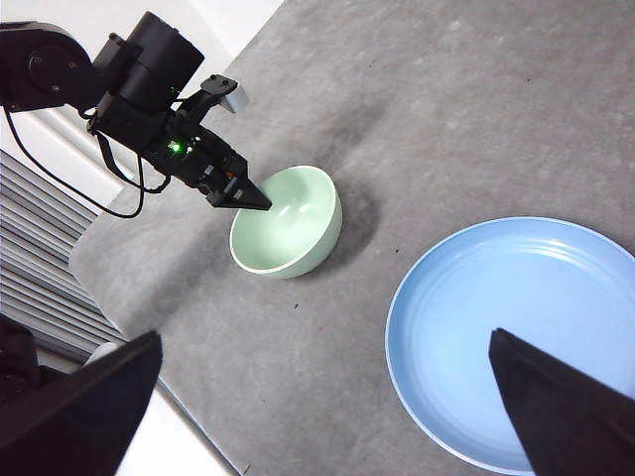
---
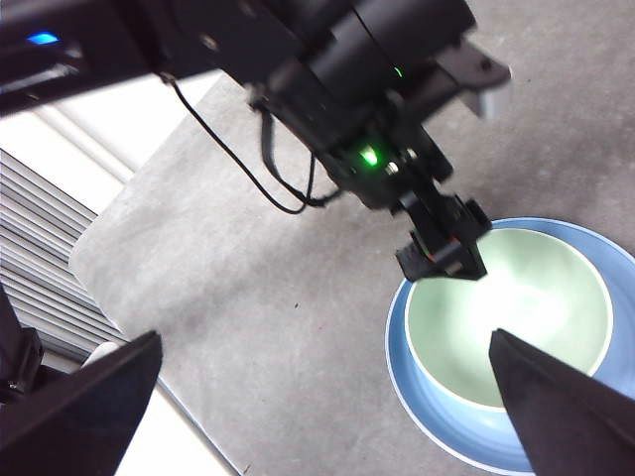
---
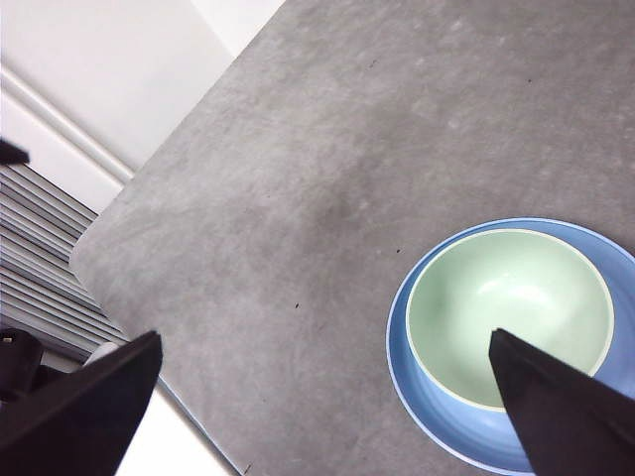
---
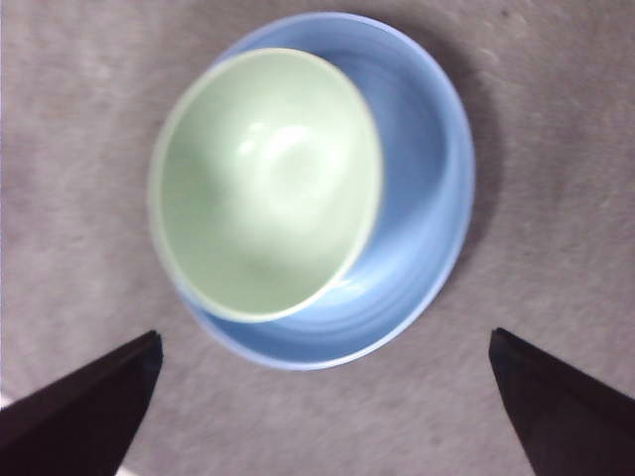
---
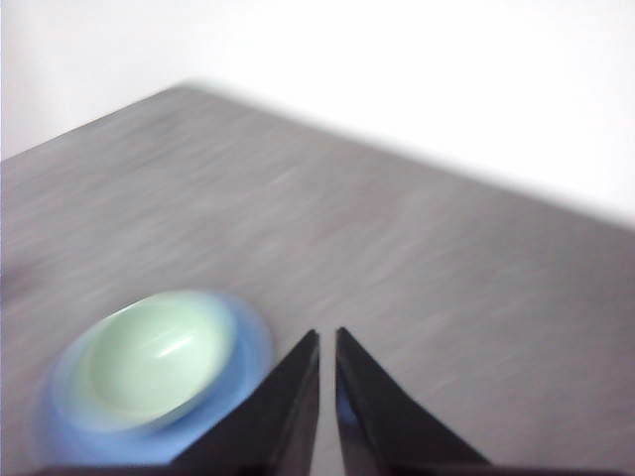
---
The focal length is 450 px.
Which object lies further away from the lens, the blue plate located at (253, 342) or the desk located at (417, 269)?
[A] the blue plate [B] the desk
[B] the desk
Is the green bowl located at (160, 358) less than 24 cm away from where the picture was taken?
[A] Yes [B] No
[B] No
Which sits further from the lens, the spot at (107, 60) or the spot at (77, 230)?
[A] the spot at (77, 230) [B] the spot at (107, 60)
[B] the spot at (107, 60)
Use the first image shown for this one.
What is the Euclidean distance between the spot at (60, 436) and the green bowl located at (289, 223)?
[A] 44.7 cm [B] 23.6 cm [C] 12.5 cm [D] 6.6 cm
[A] 44.7 cm
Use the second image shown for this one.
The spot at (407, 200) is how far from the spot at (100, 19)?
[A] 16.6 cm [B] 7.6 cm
[A] 16.6 cm
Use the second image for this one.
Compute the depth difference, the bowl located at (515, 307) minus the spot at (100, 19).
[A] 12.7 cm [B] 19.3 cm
[B] 19.3 cm
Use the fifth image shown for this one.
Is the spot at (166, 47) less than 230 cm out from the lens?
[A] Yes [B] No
[A] Yes
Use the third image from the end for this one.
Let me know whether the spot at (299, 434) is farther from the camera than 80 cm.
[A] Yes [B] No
[B] No
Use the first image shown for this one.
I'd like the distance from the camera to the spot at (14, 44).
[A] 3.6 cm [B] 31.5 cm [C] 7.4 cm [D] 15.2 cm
[B] 31.5 cm
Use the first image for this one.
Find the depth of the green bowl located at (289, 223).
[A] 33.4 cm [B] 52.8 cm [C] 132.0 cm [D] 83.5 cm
[B] 52.8 cm
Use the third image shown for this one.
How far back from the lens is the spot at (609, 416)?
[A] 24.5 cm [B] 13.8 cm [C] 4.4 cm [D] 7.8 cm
[D] 7.8 cm
